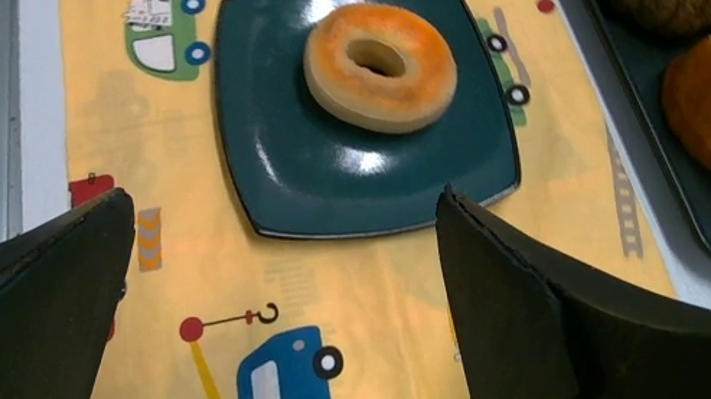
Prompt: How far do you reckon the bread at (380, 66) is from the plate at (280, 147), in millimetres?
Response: 83mm

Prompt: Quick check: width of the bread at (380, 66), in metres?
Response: 0.096m

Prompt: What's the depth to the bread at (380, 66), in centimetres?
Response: 36.4cm

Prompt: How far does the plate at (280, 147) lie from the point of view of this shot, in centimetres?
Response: 35.4cm

